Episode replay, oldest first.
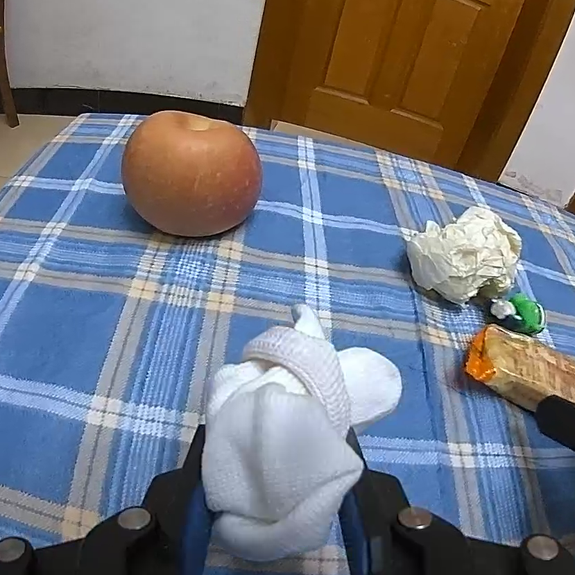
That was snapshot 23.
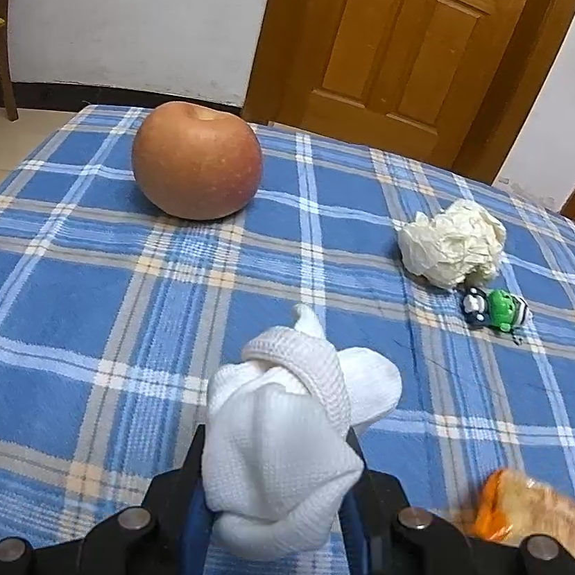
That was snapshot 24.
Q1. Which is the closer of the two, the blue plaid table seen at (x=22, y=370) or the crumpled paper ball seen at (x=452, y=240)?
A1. The blue plaid table.

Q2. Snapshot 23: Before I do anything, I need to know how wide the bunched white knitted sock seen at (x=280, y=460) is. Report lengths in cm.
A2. 4 cm.

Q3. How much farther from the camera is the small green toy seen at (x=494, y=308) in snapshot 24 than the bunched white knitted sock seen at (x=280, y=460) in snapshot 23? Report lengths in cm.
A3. 14 cm.

